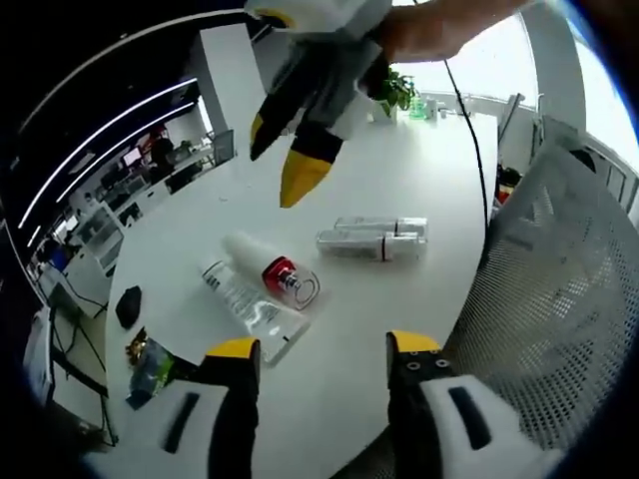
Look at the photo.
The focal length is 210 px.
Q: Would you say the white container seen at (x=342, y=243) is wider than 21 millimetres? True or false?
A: True.
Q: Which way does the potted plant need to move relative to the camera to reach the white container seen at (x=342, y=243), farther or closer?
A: Closer.
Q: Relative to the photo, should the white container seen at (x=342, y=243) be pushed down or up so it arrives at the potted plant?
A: Up.
